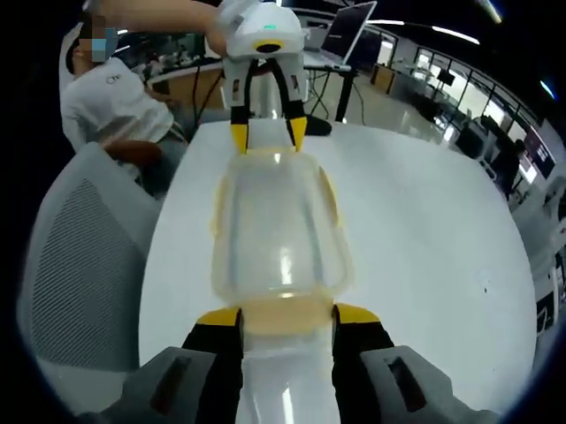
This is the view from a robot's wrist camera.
Along the viewing direction, how far away is the container located at (278, 238)?
A) 8.3 inches
B) 14.7 inches
=> A) 8.3 inches
Please compute the straight-line distance between point (379, 70) and the container located at (278, 238).
A) 199.7 inches
B) 289.0 inches
C) 418.3 inches
=> A) 199.7 inches
From the camera, how far is point (185, 285)?
A) 18.0 inches
B) 7.8 inches
C) 27.3 inches
D) 11.9 inches
=> B) 7.8 inches
